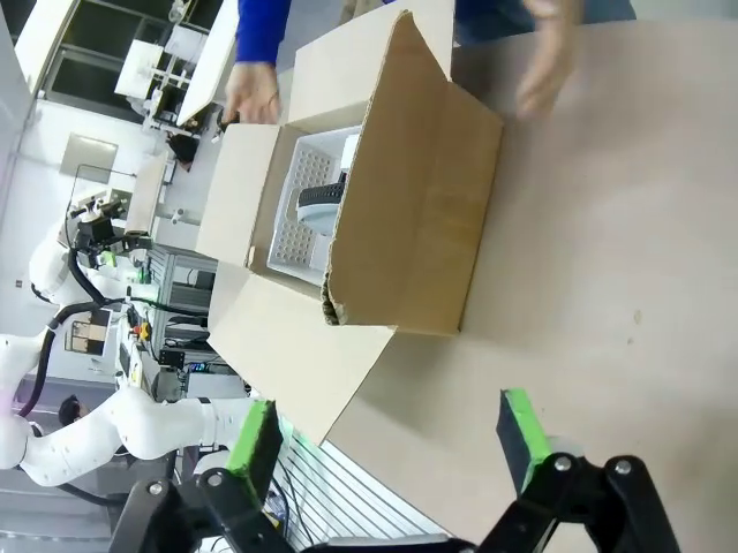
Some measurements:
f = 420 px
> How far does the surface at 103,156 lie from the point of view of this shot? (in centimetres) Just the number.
478.2
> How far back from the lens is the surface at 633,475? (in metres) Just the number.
0.083
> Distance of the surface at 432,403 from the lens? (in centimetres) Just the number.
46.2
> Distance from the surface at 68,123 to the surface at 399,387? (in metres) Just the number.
6.131
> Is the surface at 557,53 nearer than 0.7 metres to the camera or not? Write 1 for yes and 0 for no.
1
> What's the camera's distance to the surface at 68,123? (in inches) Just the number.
171.2
